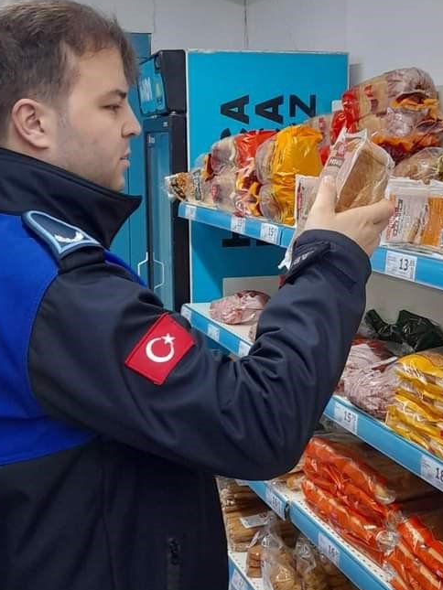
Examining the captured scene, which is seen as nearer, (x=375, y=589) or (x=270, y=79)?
(x=375, y=589)

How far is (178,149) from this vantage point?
10.7 ft

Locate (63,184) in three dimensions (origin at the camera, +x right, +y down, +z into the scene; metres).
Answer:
(-0.24, -0.17, 1.39)

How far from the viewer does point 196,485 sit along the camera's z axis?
148cm

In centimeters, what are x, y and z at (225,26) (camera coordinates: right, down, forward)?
(2, -144, 478)

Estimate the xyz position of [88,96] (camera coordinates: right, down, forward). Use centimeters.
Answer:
(-21, -32, 145)

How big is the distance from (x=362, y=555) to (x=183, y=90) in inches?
72.6

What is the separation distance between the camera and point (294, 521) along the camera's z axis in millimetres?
2413

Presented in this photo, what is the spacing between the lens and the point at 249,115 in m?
3.27

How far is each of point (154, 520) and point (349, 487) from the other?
35.7 inches

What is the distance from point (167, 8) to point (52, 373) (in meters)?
3.78

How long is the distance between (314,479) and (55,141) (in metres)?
1.30

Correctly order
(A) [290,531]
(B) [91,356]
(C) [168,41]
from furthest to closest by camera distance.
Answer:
(C) [168,41], (A) [290,531], (B) [91,356]

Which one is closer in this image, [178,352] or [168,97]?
[178,352]

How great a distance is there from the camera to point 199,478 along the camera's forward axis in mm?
1496

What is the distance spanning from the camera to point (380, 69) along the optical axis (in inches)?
124

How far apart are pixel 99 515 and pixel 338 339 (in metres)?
0.45

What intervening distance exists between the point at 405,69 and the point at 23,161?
1.50m

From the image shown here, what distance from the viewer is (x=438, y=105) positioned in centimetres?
248

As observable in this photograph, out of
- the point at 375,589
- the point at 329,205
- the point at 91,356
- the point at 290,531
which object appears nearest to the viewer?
the point at 91,356

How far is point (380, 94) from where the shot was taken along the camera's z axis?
2.54 m

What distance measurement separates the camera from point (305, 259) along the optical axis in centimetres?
138

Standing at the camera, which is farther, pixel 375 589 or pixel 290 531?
pixel 290 531
